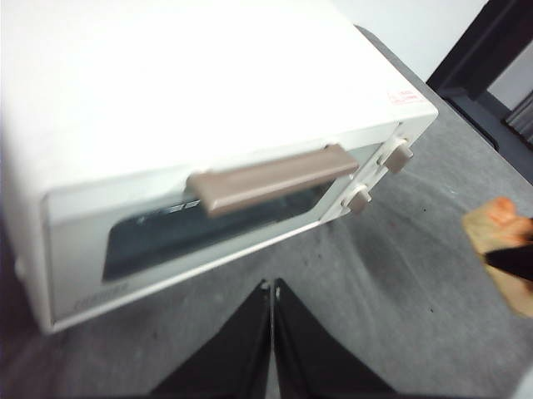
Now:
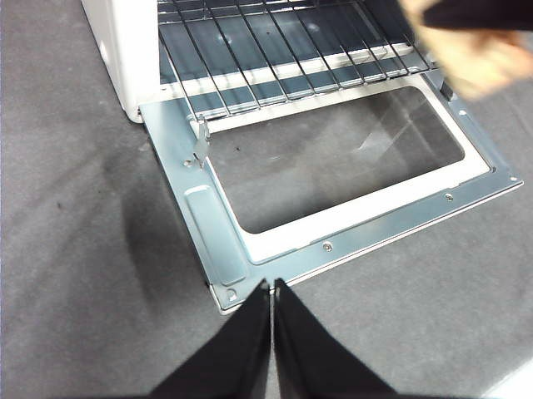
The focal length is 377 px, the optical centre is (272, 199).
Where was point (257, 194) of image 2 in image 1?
hidden
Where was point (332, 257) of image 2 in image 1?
out of view
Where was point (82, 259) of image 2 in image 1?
out of view
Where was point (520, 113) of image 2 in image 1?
[402, 254]
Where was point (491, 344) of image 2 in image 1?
out of view
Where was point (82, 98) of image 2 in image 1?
out of view
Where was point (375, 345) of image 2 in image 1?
out of view
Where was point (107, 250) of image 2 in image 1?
out of view
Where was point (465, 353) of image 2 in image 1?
out of view
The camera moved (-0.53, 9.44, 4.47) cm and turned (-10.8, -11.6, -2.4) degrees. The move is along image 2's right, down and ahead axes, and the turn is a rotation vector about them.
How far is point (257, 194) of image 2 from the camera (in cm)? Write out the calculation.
Same point in image 1: hidden, so can't triangulate
Depth ≈ 31.8 cm
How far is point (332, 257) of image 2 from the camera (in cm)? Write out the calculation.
Same point in image 1: out of view, so can't triangulate
Depth ≈ 25.8 cm
